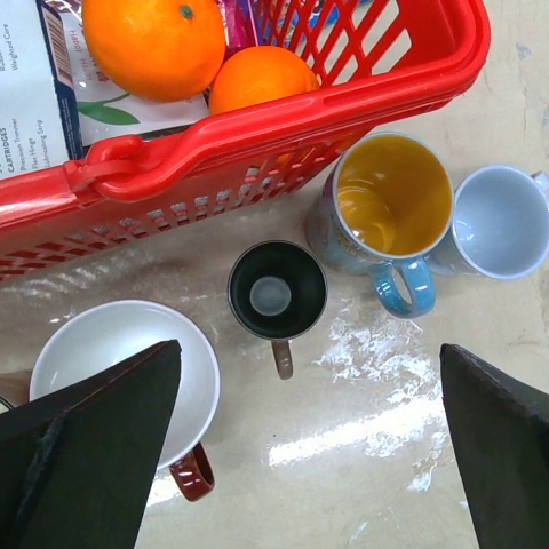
(1) To slide the red basket at (134, 189) toward the centre of the photo, which side of it should you push on, left or right? Answer in JSON.
Solution: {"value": "left"}
(2) Does hugging the right side of the frame give less or more clearance from the red handle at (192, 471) than hugging the left side? Answer in JSON.
Solution: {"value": "more"}
(3) If the image were rotated by four quarter turns, would the white bowl at (113, 331) sit on the left or right? Answer in JSON.
Solution: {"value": "left"}
